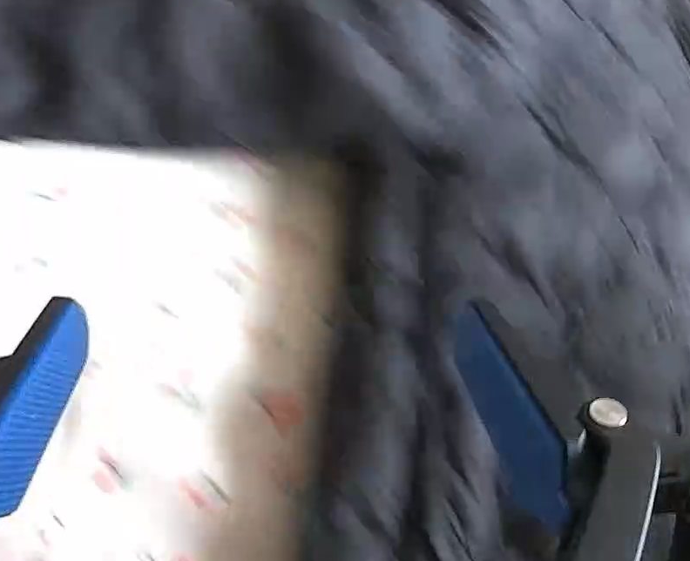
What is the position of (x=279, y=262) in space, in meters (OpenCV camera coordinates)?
(-0.027, -0.007, 0.217)

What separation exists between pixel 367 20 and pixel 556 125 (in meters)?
0.11

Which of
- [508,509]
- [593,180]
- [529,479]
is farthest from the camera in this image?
[593,180]

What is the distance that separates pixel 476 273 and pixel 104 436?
0.15 metres

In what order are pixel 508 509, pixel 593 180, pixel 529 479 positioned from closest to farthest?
1. pixel 529 479
2. pixel 508 509
3. pixel 593 180

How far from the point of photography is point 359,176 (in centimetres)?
24.1

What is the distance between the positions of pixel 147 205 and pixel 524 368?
0.561 ft

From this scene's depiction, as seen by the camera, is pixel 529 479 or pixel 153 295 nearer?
pixel 529 479

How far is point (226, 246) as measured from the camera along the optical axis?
8.41 inches

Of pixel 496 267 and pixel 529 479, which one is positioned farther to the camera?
pixel 496 267

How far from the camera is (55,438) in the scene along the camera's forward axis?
0.543ft

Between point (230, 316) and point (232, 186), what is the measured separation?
0.06m

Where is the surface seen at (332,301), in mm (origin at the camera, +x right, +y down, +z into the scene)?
(-5, 9, 217)

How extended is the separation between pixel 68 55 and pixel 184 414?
0.556 ft

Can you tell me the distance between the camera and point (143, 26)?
213mm

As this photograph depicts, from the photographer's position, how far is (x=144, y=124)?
0.21 meters

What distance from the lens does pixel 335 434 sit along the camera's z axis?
0.19 m

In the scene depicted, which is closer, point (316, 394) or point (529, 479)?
point (529, 479)

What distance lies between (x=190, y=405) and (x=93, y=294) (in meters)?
0.06

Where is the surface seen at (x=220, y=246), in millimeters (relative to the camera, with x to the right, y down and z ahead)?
(-50, -13, 213)

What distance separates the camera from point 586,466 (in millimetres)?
75

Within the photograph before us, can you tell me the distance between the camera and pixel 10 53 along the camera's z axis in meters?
0.21

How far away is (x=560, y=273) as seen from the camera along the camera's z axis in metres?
0.22
